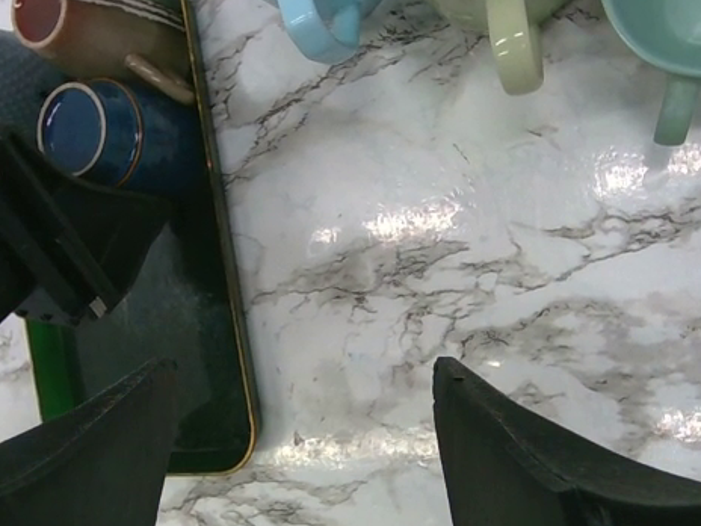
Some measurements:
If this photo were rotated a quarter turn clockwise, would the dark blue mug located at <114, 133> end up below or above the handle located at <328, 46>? Above
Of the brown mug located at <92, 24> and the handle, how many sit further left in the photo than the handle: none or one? One
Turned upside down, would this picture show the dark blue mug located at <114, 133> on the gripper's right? Yes
